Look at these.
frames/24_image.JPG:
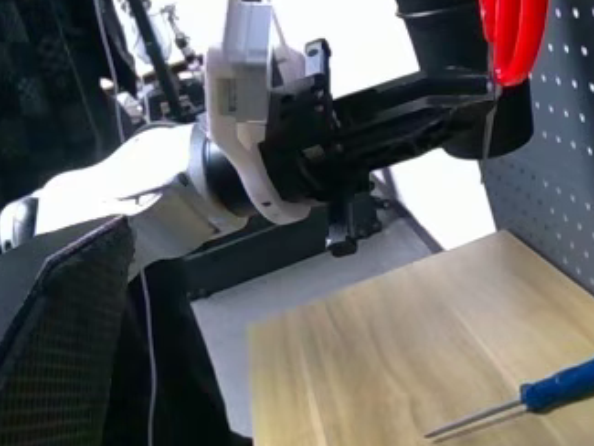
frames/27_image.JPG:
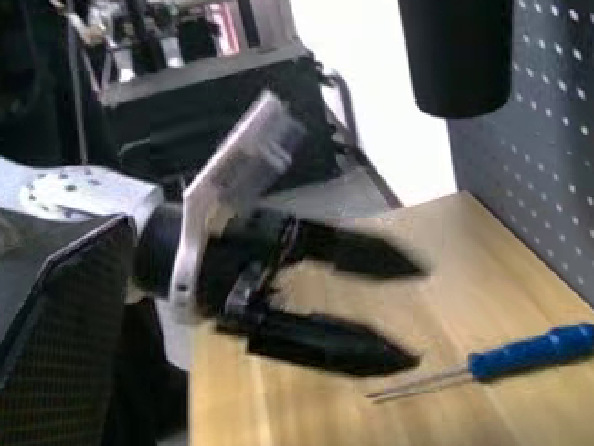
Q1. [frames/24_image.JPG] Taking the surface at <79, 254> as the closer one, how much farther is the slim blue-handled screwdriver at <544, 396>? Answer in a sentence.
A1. The slim blue-handled screwdriver at <544, 396> is more remote from the camera than the surface at <79, 254> by 15 inches.

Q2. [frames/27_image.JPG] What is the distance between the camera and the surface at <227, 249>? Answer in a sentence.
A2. The scene depth at the surface at <227, 249> is 15 inches.

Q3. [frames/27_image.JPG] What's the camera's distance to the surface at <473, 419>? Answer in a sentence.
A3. The z-distance from the camera to the surface at <473, 419> is 17 inches.

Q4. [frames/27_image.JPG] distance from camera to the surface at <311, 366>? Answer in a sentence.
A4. Seen from the camera, the surface at <311, 366> lies at a depth of 16 inches.

